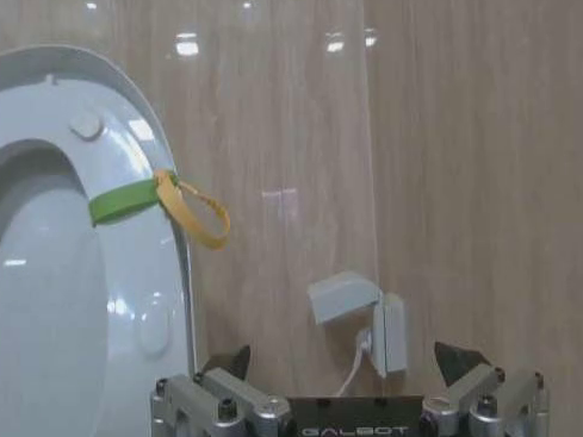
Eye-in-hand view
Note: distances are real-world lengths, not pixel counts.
The straight-line distance between the spot at <495, 317> and the spot at <535, 260> is 0.09 meters.
The distance from the camera to the spot at <141, 233> is 0.43 meters.
Straight-line distance, the spot at <109, 285> to the spot at <380, 175>: 0.51 meters.
From the camera's viewpoint, the farther of the spot at <212, 382> and the spot at <495, 317> is the spot at <495, 317>.
By my estimate, the spot at <249, 324> is 0.72 meters from the camera.
The distance from the spot at <212, 382> to the spot at <141, 233> is 0.32 meters.
The camera is separated from the spot at <109, 285> by 0.42 meters.
